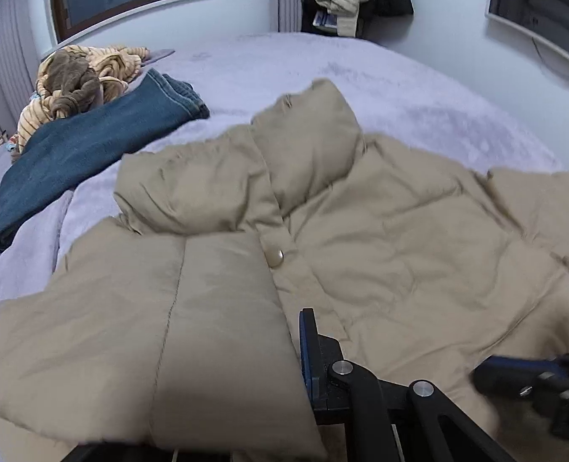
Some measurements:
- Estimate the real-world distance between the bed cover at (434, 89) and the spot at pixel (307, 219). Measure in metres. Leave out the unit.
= 0.513
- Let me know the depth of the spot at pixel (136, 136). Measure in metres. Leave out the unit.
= 0.331
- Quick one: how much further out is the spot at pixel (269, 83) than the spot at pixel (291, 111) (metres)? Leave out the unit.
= 0.239
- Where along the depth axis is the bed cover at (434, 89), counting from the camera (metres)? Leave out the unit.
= 0.455
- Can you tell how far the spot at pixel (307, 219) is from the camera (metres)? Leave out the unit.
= 0.210
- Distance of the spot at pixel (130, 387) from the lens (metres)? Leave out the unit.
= 0.064
